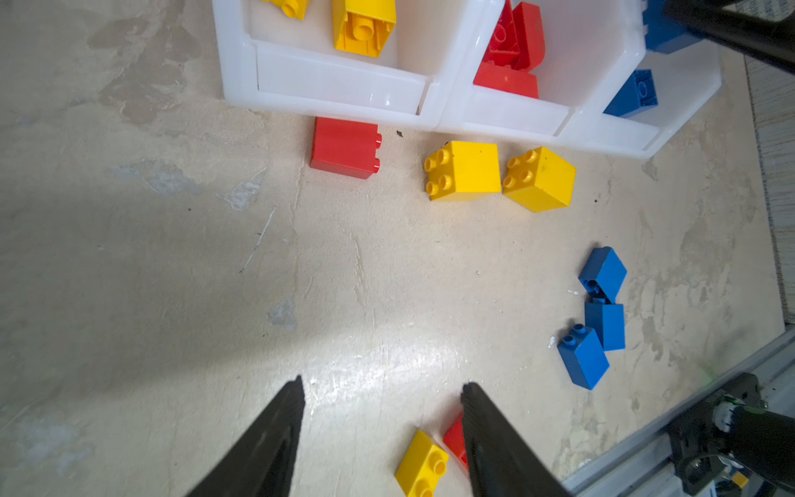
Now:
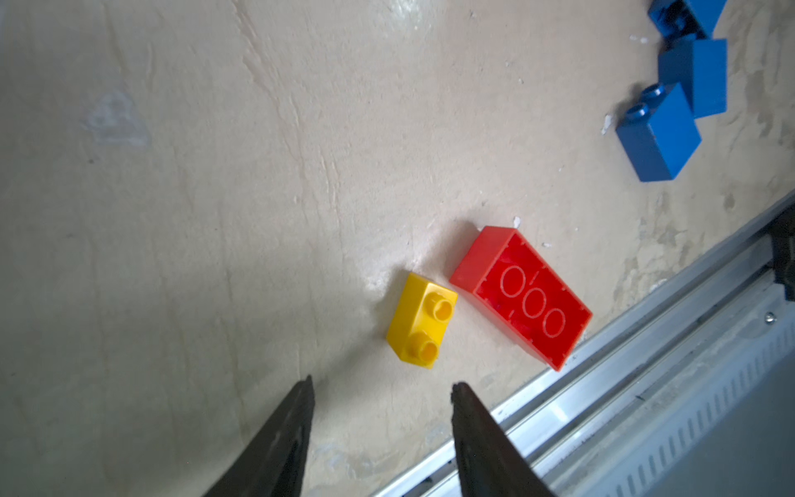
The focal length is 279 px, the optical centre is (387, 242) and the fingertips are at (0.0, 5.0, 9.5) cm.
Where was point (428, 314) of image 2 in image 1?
[430, 468]
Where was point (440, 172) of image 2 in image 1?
[447, 362]
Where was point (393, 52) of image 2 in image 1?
[432, 290]
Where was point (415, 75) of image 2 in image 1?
[441, 303]
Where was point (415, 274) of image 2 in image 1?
[422, 430]
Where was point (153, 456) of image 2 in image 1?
out of view
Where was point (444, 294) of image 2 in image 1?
[441, 455]
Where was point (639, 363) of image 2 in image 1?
out of view
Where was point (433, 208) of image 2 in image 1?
[439, 386]
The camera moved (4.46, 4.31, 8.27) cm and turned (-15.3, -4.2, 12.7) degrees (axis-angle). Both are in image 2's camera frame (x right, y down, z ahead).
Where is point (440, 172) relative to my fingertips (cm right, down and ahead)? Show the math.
In image 1: (447, 362)
Lens distortion: small, but non-square pixels can throw off triangulation
Depth by eye ~ 12.6 cm
Right of the camera ~ 2.4 cm
Down from the camera ~ -3.0 cm
Offset = (right, down, depth) - fingertips = (2.4, -3.0, 12.6) - (0.0, 5.0, 9.5) = (2.4, -8.0, 3.1) cm
Between the fingers? no
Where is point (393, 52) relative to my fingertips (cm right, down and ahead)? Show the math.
In image 1: (432, 290)
Lens distortion: small, but non-square pixels can throw off triangulation
Depth by eye ~ 11.5 cm
Right of the camera ~ 0.3 cm
Down from the camera ~ -7.4 cm
Offset = (right, down, depth) - fingertips = (0.3, -7.4, 11.5) - (0.0, 5.0, 9.5) = (0.3, -12.4, 2.0) cm
Between the fingers? no
